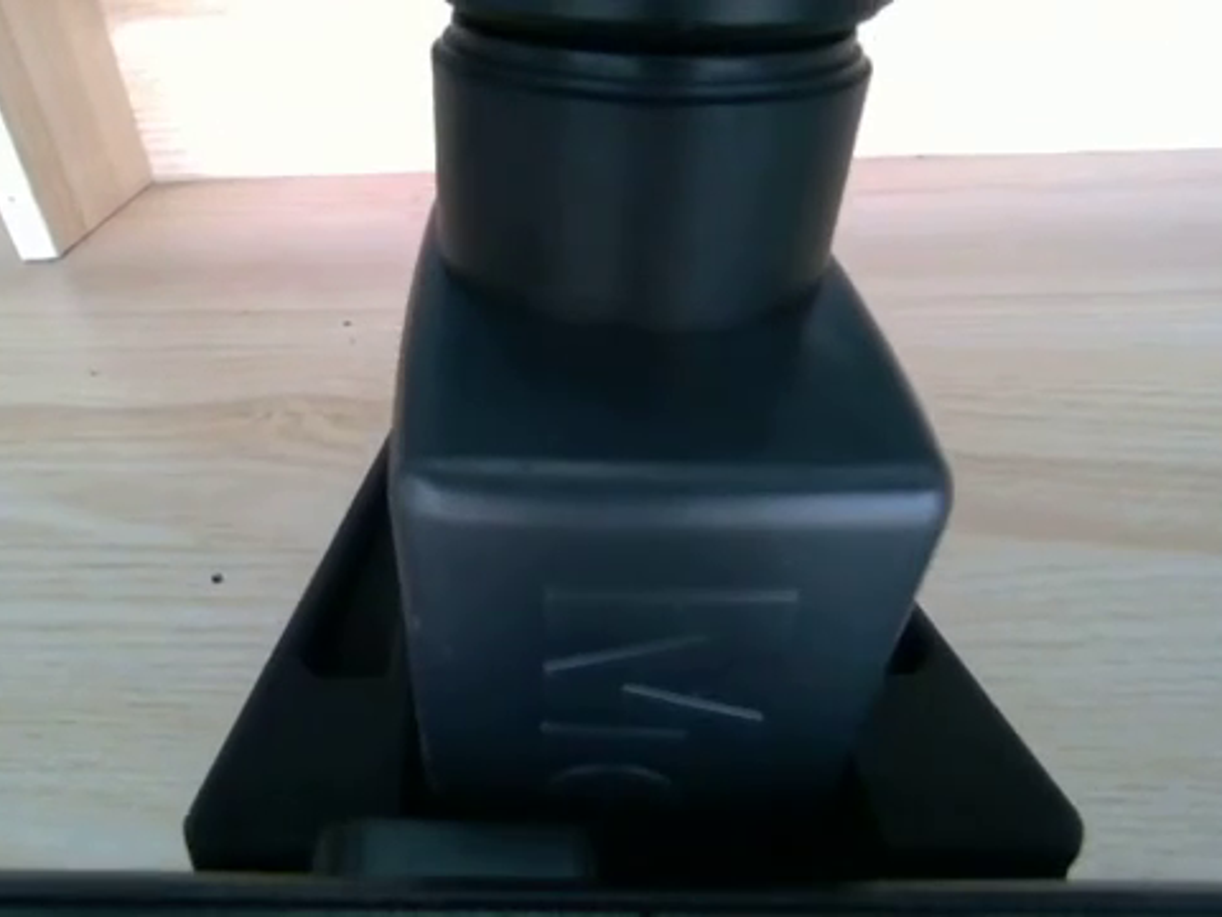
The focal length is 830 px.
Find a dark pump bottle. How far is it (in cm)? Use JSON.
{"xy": [670, 482], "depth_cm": 5.5}
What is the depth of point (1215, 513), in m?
0.204
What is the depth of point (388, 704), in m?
0.075
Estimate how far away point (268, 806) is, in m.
0.068
